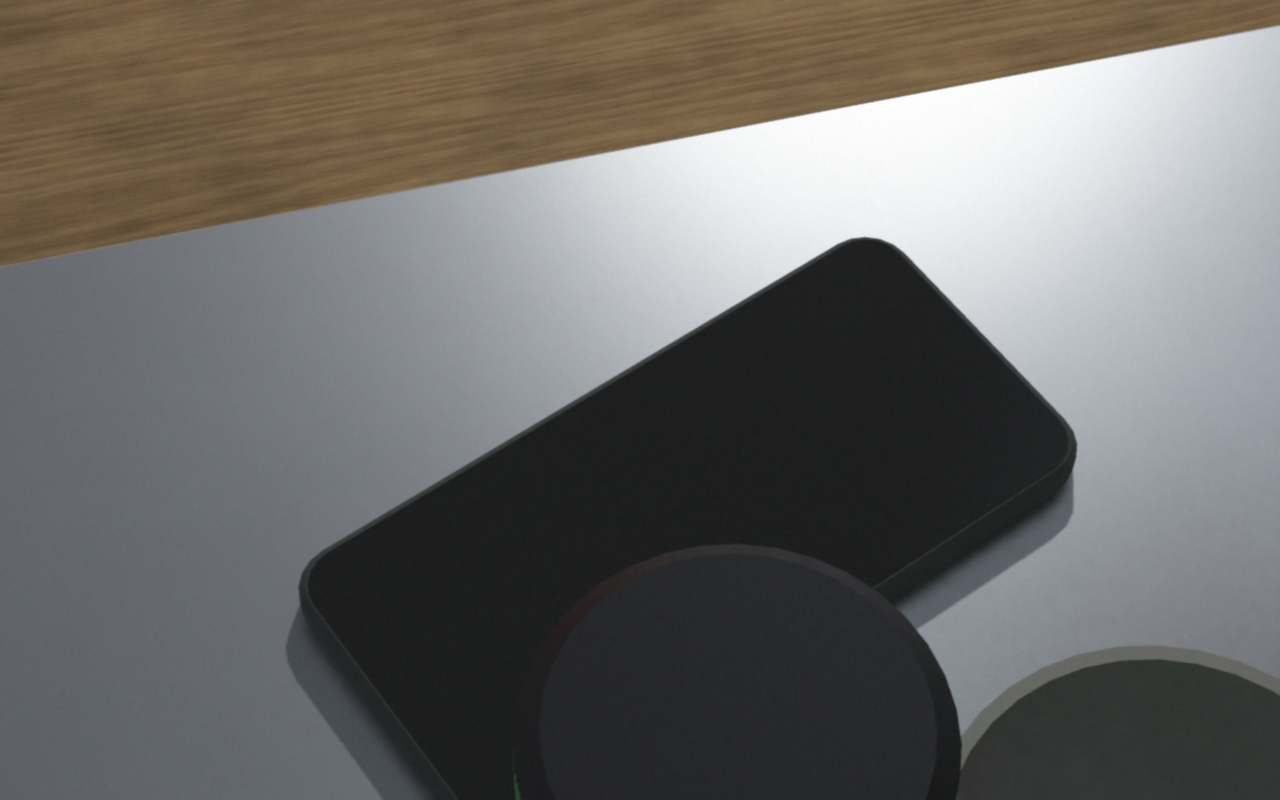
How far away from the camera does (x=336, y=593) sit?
52.5 centimetres

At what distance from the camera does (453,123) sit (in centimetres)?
140.8

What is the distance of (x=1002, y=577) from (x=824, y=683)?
15.7cm

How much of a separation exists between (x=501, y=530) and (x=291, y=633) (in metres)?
0.047

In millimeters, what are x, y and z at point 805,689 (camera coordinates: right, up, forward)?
(24, -43, 387)

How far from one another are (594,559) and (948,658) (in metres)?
0.074

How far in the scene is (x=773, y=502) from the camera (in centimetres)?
53.7

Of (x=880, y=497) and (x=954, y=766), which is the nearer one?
(x=954, y=766)

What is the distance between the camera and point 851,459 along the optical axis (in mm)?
543

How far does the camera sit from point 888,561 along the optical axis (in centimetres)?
53.0

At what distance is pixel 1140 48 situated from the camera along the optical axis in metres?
1.441

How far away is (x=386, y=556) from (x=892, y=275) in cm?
12.7

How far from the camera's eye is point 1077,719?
506 millimetres

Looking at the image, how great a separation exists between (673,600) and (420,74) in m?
1.059

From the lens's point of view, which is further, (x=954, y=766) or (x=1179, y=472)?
(x=1179, y=472)

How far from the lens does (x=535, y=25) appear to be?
1446 mm

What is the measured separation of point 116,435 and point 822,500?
14.9 cm

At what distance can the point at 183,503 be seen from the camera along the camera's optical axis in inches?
21.48

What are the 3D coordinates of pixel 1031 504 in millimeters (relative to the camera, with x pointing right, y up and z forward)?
(81, -22, 544)

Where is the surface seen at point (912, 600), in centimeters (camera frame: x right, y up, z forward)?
(5.5, -4.1, 53.5)
